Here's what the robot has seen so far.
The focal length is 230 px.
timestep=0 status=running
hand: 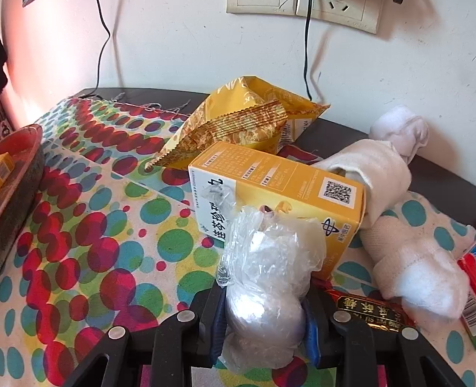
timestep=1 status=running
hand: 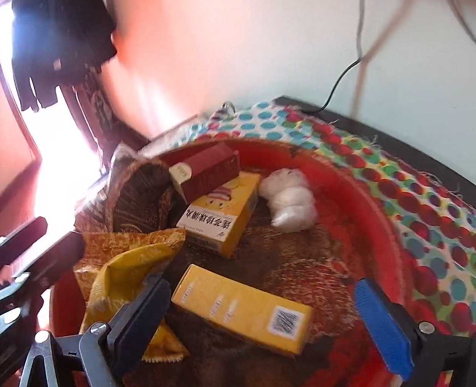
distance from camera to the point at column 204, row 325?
6.5 inches
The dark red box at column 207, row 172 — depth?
8.4 inches
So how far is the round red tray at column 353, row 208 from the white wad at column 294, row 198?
2.5 inches
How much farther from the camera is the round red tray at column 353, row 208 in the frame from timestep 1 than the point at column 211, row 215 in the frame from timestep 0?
3.0 inches
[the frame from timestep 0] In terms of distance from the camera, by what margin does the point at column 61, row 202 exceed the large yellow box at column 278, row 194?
3.0 inches
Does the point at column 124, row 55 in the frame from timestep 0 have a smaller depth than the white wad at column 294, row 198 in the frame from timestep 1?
no
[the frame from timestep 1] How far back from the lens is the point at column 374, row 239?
7.0 inches
